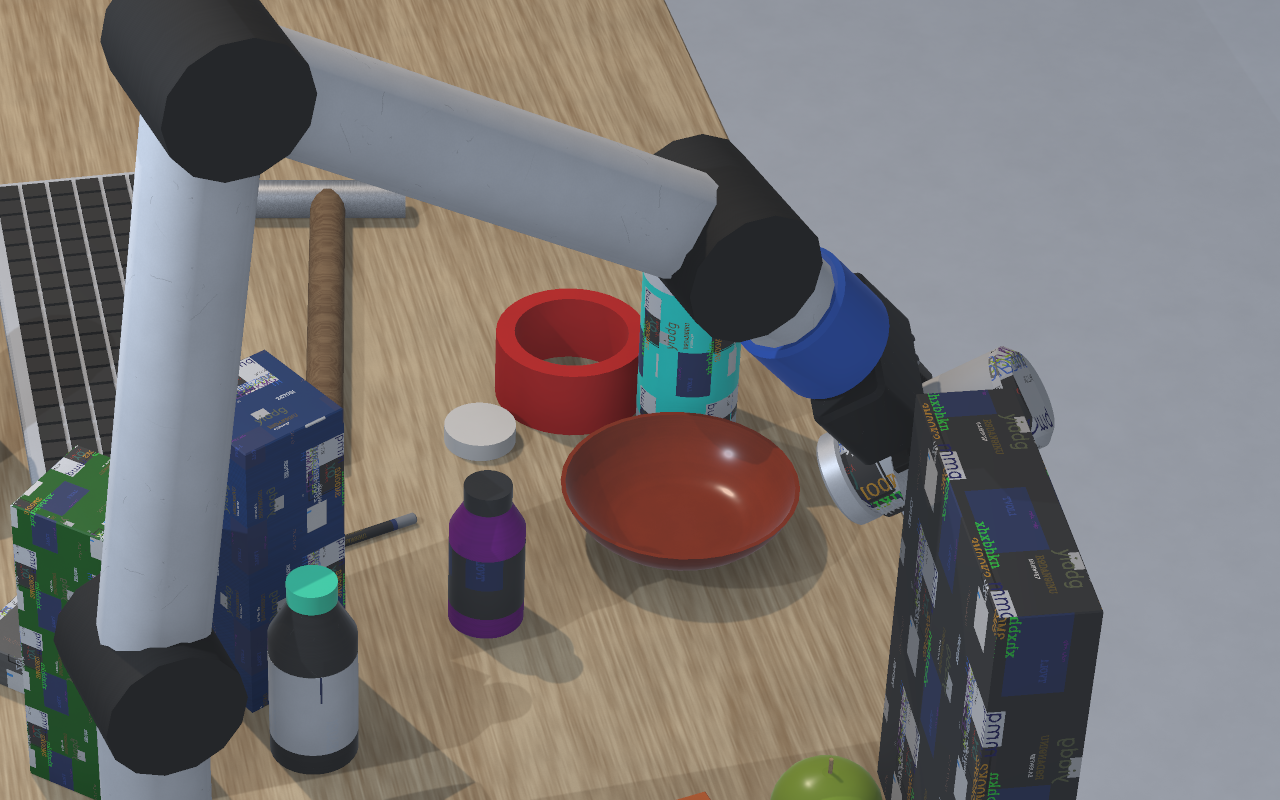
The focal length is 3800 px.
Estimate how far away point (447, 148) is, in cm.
190.2
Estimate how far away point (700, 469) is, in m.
2.472
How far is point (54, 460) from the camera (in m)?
2.443
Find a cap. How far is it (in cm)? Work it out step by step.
Location: (480, 431)
Endpoints: (444, 432), (515, 432)
Apparent size = 515 − 444 = 71 px
Real size ≈ 4.7 cm
Depth = focal length × real size / apparent size = 3800 × 4.7 / 71 = 251.5 cm
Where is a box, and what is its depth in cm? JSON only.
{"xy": [985, 615], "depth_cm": 196.6}
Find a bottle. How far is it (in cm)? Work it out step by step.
Location: (313, 676)
Endpoints: (268, 670), (357, 669)
Apparent size = √((357 − 268)² + (670 − 669)²) = 89 px
Real size ≈ 5.1 cm
Depth = focal length × real size / apparent size = 3800 × 5.1 / 89 = 217.8 cm
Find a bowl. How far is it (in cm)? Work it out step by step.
Location: (680, 489)
Endpoints: (562, 491), (799, 491)
Apparent size = 799 − 562 = 237 px
Real size ≈ 15.1 cm
Depth = focal length × real size / apparent size = 3800 × 15.1 / 237 = 242.1 cm
